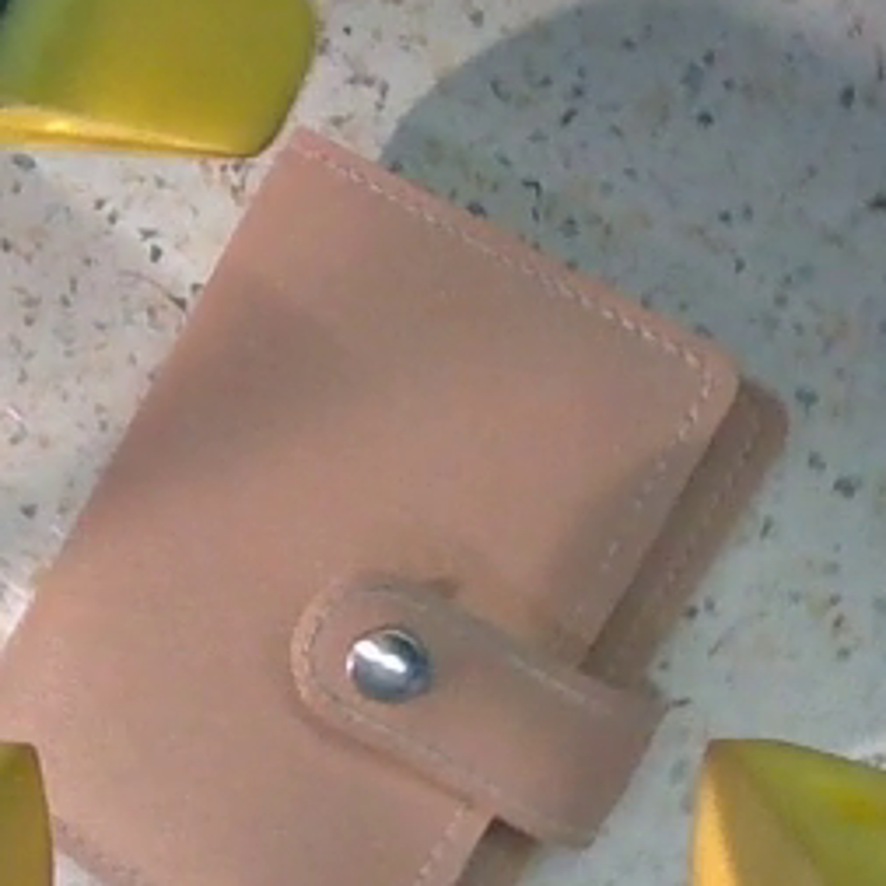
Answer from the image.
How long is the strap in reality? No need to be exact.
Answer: 0.05 m.
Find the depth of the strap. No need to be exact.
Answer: 0.17 m.
